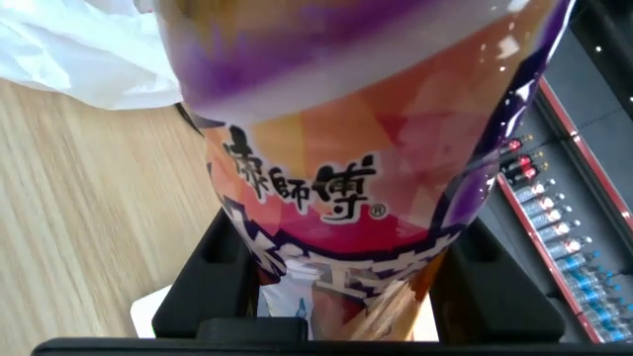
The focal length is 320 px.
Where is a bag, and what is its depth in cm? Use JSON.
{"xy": [97, 44], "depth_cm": 13.8}
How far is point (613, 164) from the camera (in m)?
1.584
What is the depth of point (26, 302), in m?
0.123
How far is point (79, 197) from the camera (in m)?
0.159
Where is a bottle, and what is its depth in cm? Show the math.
Pixel: (530, 192)
Opposite edges: (516, 198), (554, 181)
Size in the image = sqrt((554 - 516)**2 + (198 - 181)**2) = 42 px
True size ~ 22.2 cm
Distance from the camera = focal length * true size / size in the image = 320 * 22.2 / 42 = 169.1 cm
